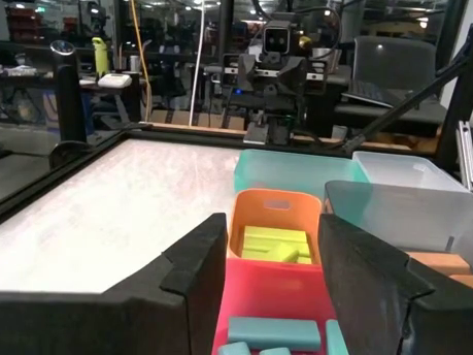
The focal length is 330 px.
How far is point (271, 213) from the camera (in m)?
0.429
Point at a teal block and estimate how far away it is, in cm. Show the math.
Position in the image: (266, 333)
Endpoints: (228, 332), (319, 336)
Size in the image = sqrt((319 - 228)^2 + (336 - 332)^2) = 91 px
Actual size ≈ 7.5 cm
Distance = focal length * actual size / size in the image = 330 * 7.5 / 91 = 27.2 cm
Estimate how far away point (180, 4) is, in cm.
332.1
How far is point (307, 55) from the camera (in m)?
0.576
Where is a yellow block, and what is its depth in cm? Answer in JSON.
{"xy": [259, 245], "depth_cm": 38.4}
